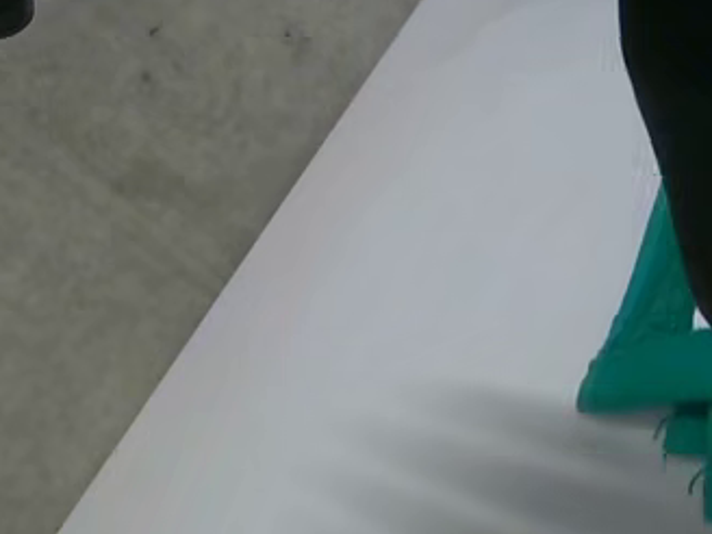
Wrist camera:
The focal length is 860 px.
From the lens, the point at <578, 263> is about 13.3in away.
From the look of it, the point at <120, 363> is 25.9in from the camera.
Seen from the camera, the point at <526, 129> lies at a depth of 17.6in.
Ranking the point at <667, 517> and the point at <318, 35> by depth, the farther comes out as the point at <318, 35>.
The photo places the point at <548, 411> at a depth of 11.7in.
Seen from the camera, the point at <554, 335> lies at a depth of 12.7in.
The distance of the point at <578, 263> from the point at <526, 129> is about 5.0in.
